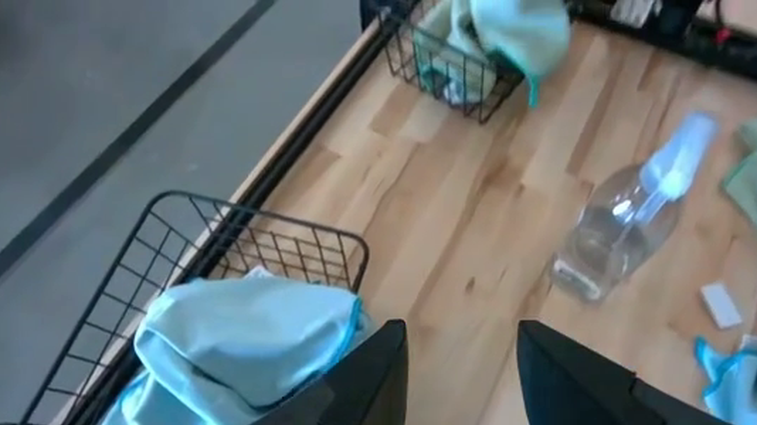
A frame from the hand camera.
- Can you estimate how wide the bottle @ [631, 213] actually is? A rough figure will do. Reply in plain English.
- Edge to edge, the bottle @ [631, 213] spans 7 cm.
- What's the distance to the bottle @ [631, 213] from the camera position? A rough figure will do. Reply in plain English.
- The bottle @ [631, 213] has a depth from the camera of 37 cm.
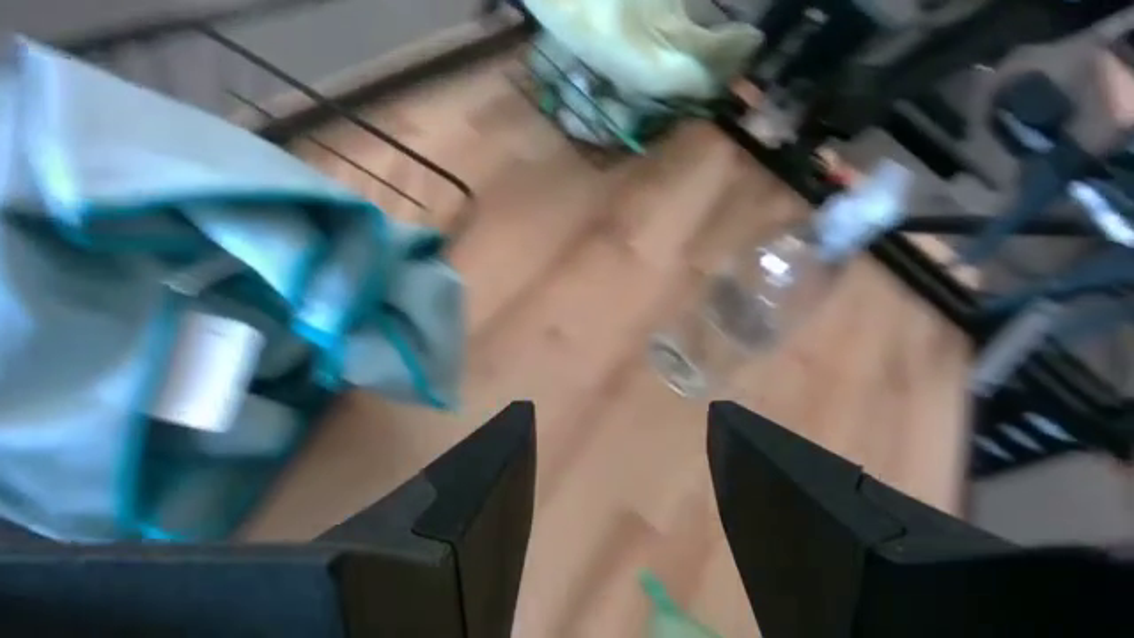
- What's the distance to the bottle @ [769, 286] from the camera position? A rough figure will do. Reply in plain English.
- The bottle @ [769, 286] has a depth from the camera of 42 cm.
